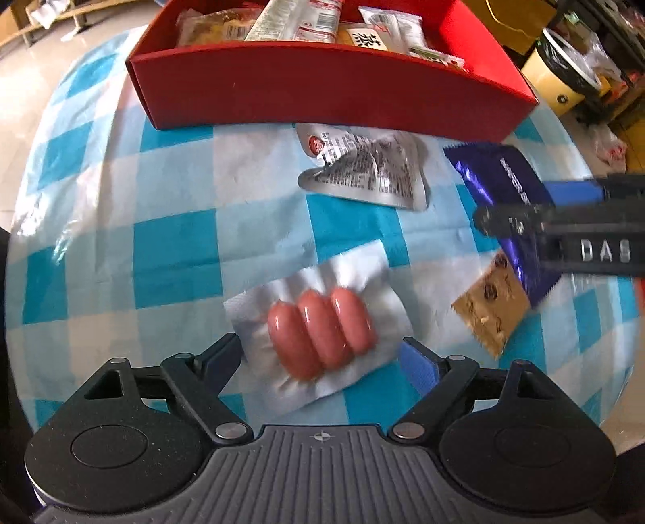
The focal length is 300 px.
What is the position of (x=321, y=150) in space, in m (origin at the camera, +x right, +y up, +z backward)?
(-0.001, 0.075, -0.179)

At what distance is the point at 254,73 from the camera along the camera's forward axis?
0.479ft

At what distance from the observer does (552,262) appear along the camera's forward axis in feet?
0.28

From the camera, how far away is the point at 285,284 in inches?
6.33

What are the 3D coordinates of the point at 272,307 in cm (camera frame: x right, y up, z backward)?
(-2.6, -1.9, -15.5)

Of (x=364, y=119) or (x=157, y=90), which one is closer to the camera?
(x=157, y=90)

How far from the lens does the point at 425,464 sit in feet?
0.16

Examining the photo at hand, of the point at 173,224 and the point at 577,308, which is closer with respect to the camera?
the point at 173,224

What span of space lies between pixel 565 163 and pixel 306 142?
0.992 ft

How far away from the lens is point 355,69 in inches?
5.86

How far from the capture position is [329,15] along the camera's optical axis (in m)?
0.17

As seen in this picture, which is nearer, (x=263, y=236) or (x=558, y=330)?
(x=263, y=236)

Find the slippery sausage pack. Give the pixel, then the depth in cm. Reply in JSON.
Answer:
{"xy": [318, 322], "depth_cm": 15.1}

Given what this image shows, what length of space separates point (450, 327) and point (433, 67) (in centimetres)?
16.4

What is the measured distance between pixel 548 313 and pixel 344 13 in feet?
1.17

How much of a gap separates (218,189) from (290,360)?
111 millimetres

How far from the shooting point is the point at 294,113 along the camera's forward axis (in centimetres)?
18.5

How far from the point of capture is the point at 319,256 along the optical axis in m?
0.17
